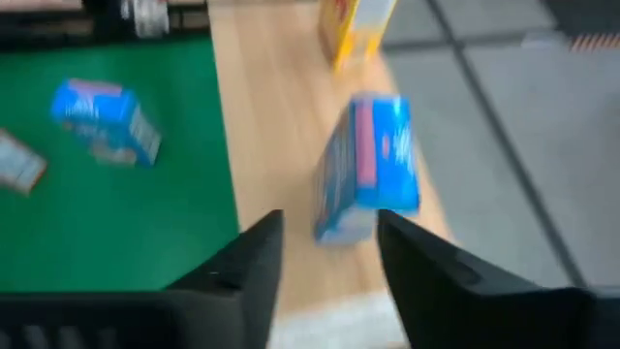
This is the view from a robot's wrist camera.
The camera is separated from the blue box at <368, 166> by 17.3cm.
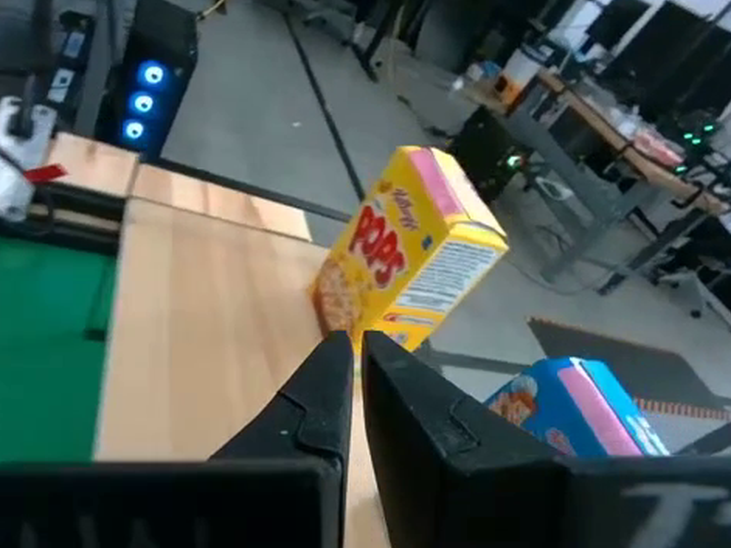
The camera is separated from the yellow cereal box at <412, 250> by 25.9cm.
